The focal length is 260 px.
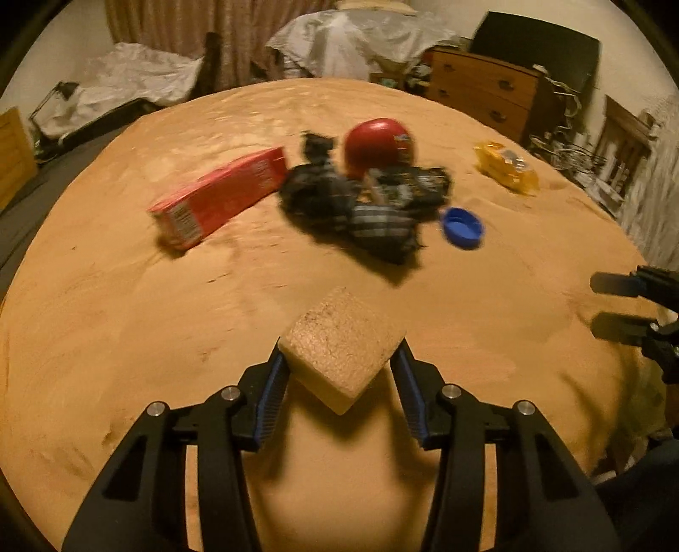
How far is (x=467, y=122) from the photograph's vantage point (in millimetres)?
524

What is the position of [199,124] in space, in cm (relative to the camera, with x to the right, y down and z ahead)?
(-34.4, -37.1, 46.9)

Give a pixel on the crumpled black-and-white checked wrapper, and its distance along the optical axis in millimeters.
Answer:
(352, 208), 177 millimeters

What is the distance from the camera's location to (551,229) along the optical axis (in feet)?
0.776

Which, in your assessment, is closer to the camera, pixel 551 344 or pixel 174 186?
pixel 551 344

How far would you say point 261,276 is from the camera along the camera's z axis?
6.83 inches

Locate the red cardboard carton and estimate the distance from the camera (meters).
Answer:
[221,195], 0.199 meters

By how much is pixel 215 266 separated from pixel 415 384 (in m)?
0.159

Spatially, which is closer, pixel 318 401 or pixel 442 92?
pixel 318 401

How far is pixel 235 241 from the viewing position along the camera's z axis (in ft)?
0.635

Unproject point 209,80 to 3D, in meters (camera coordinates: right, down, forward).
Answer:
(-1.069, -1.591, 1.413)

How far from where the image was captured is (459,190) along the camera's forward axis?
26.5cm

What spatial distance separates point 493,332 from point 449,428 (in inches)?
4.48

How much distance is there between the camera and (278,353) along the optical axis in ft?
0.332

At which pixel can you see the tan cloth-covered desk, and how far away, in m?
[127, 331], 0.134 m

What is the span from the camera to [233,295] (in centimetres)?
16.1

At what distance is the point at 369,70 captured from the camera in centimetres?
141.4

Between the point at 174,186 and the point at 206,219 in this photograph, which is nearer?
the point at 206,219

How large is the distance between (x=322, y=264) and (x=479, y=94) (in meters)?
1.489

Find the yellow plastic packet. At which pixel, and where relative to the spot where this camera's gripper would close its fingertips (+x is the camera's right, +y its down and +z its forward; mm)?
(507, 172), offset (213, -175, 139)

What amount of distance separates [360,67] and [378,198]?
6.045 feet

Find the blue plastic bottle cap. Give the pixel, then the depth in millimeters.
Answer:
(463, 227), 213 millimeters

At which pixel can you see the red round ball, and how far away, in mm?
(378,145), 213 mm
